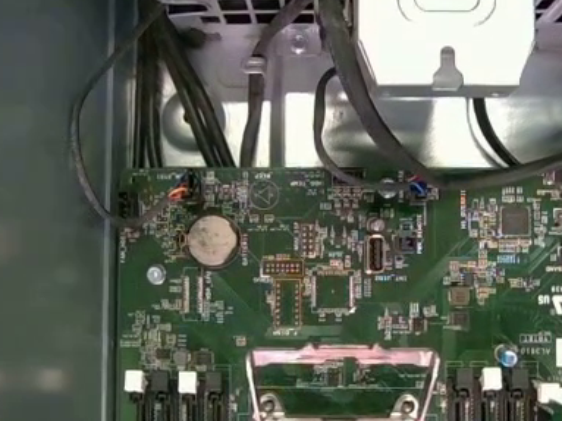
Give me the range from the camera to the point at 101,409.
0.229m
Give me the range from the camera to the point at 537,395.
0.214m
Give me the range from the camera to the point at 307,85.
0.256m
Give me the range from the camera to the point at 490,247.
0.231m
Give me the range from the camera to the point at 250,310.
0.236m
